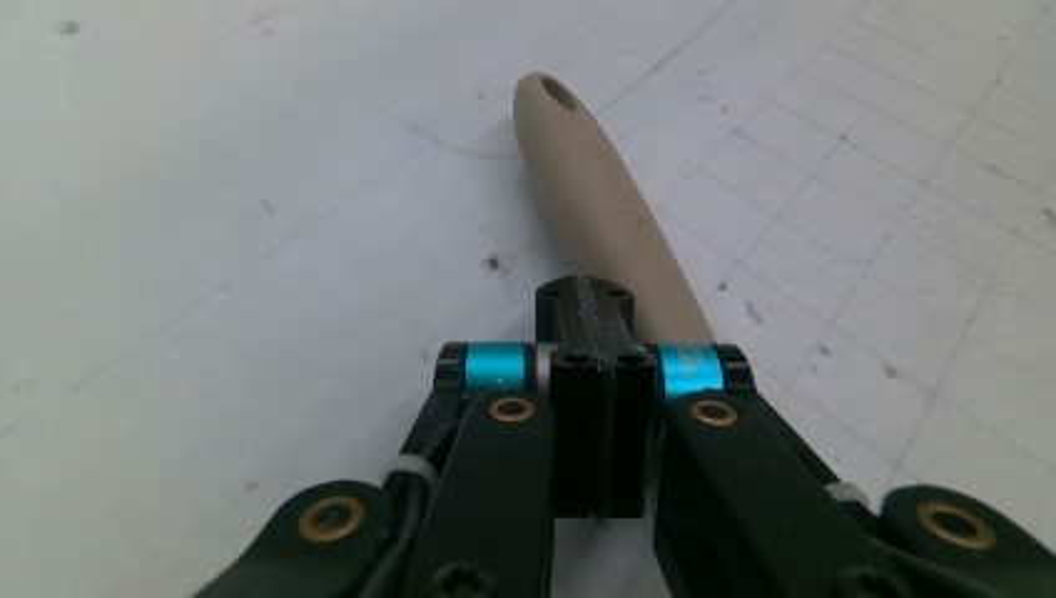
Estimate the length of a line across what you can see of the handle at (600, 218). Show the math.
Physical size ≈ 1.8 cm
Edge pixels: (557, 242), (641, 196)
Apparent size = √((641 - 557)² + (242 - 196)²) = 96 px
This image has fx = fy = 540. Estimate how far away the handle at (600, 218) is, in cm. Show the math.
Distance = focal length × physical size / apparent size = 540 × 1.8 / 96 = 10.1 cm
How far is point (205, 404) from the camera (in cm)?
10.6
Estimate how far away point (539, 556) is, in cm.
4.8
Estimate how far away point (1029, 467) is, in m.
0.106
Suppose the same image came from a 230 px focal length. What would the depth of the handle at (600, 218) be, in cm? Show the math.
Distance = focal length × physical size / apparent size = 230 × 1.8 / 96 = 4.3 cm
